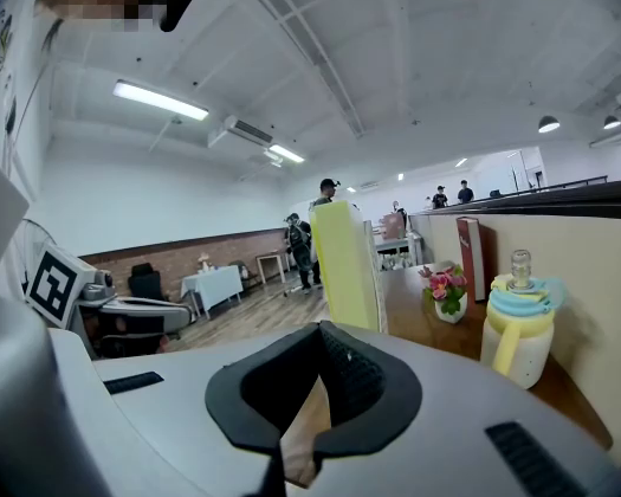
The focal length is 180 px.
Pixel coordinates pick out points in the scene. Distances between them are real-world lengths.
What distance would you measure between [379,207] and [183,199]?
511.6cm

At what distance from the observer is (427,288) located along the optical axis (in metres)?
0.602

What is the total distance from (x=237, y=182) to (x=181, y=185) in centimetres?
144.3

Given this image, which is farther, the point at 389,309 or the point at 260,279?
the point at 260,279

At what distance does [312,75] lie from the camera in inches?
77.68

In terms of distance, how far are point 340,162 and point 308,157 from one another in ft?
3.289

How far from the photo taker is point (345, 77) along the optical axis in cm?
228.0

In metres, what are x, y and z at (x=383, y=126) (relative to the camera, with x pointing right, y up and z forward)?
(1.927, 3.218, 3.892)

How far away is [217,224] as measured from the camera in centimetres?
362.0

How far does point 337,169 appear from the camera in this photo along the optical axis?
191.84 inches

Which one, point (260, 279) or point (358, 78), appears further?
point (260, 279)

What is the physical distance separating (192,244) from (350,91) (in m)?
4.262

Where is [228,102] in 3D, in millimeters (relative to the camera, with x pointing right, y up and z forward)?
(-1361, 2356, 2249)

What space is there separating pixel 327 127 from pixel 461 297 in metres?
4.412

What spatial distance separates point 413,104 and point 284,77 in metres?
3.141

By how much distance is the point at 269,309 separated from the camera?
9.198 feet

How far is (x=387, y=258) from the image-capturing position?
67.46 inches

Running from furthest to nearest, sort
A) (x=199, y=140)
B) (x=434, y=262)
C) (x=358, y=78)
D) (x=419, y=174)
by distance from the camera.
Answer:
(x=419, y=174) > (x=199, y=140) > (x=358, y=78) > (x=434, y=262)

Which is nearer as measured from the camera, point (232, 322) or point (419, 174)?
point (232, 322)

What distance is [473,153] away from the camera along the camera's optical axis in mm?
3088

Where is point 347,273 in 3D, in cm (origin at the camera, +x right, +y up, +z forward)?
(4.0, -2.8, 19.4)

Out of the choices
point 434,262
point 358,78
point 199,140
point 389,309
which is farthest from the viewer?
point 199,140

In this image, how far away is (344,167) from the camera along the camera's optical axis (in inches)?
187.73
